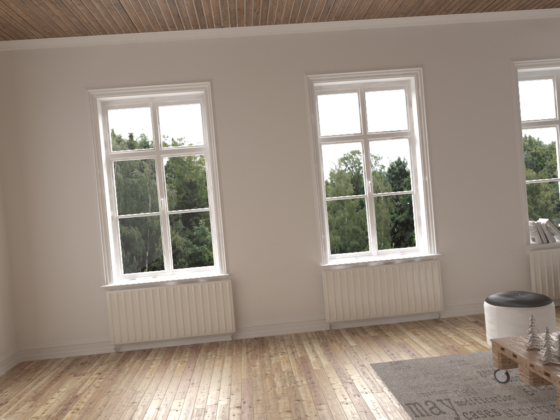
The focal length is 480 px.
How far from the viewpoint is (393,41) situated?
4962mm

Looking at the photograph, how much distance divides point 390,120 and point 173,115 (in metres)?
2.30

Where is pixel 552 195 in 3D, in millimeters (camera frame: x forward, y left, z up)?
(5326, -2988, 159)

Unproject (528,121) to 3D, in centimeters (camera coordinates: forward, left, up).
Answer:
(527, -269, 96)

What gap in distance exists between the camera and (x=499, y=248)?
5.08 metres

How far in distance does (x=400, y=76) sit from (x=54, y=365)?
440cm

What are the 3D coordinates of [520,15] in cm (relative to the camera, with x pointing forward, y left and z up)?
(501, -249, 202)

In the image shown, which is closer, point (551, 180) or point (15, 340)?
point (15, 340)

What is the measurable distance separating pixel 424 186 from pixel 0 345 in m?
4.36

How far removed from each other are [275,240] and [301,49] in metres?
1.95

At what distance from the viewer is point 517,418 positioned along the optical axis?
9.10ft

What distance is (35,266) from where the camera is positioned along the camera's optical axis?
4.74m

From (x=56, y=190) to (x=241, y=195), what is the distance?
180 centimetres

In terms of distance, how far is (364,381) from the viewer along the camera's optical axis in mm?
3512

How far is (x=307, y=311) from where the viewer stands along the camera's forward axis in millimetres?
4939

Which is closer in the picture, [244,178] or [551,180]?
[244,178]

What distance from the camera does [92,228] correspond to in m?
4.77

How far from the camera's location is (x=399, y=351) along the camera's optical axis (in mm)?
4099

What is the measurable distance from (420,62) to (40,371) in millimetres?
4711

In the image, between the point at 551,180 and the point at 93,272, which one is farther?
the point at 551,180

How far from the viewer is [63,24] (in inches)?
171
